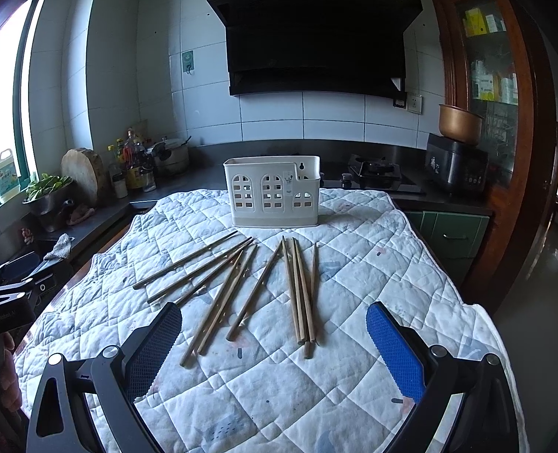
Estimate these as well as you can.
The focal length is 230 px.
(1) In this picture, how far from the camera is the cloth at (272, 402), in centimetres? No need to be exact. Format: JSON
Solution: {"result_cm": 18}
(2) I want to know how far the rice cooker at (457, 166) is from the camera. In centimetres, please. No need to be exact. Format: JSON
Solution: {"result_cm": 69}
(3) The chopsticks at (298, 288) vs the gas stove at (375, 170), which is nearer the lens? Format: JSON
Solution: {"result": "chopsticks"}
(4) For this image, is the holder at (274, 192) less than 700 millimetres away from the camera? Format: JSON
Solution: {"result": true}
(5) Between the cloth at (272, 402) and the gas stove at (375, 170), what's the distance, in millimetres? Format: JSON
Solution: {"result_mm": 934}
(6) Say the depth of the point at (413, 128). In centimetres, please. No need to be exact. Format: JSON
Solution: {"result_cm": 104}
